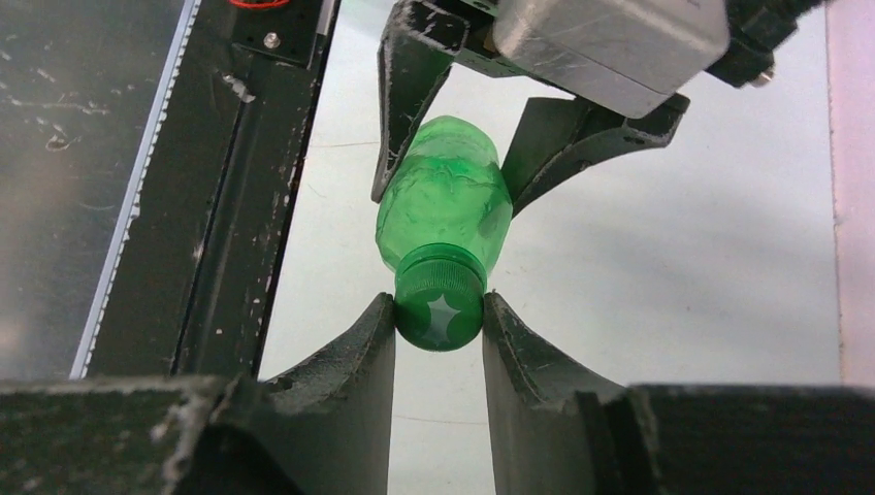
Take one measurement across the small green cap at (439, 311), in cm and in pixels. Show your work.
True size ~ 3.0 cm
Opposite edges: (439, 258), (439, 351)
Size in the image = 351 - 258 = 93 px
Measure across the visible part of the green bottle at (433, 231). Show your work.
True size ~ 5.4 cm
Opposite edges: (378, 216), (499, 250)
Size in the image = sqrt((499 - 378)**2 + (250 - 216)**2) = 126 px
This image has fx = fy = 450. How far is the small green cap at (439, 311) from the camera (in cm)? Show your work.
Distance = focal length * true size / size in the image = 450 * 3.0 / 93 = 14.5 cm
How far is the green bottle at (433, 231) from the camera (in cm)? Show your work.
Distance = focal length * true size / size in the image = 450 * 5.4 / 126 = 19.3 cm
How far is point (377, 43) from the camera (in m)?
0.46
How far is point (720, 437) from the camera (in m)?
0.03
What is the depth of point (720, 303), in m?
0.54
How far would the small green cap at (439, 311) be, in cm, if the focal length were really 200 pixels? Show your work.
Distance = focal length * true size / size in the image = 200 * 3.0 / 93 = 6.5 cm
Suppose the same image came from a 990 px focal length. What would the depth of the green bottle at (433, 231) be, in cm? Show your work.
Distance = focal length * true size / size in the image = 990 * 5.4 / 126 = 42.4 cm
